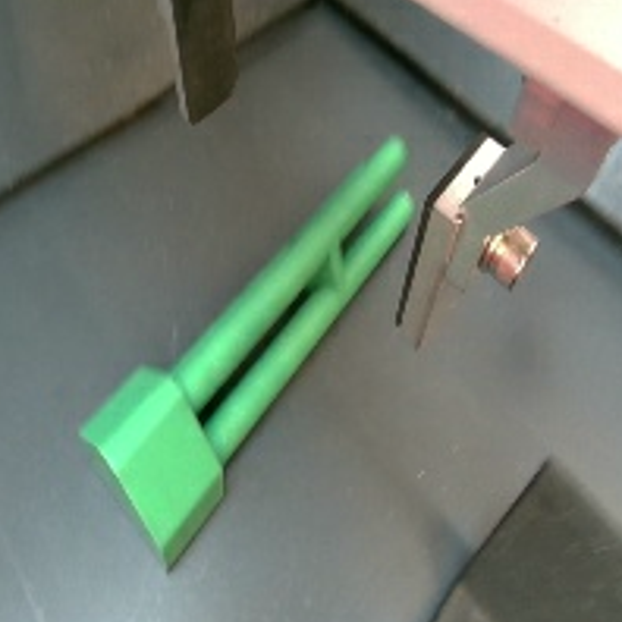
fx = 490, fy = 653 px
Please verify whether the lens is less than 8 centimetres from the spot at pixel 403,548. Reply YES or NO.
NO
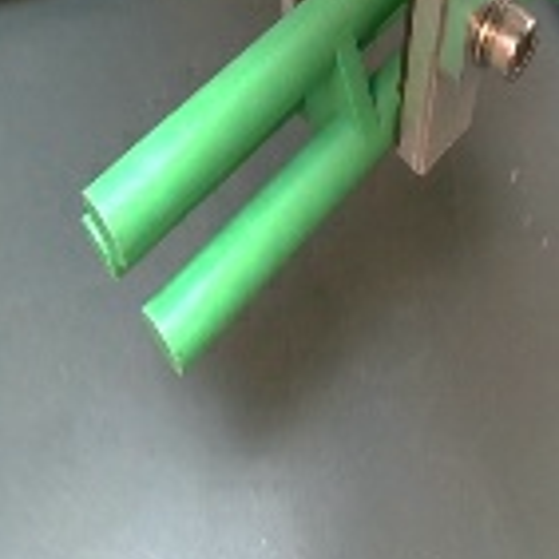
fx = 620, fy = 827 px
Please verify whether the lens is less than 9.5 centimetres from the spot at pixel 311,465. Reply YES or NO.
NO
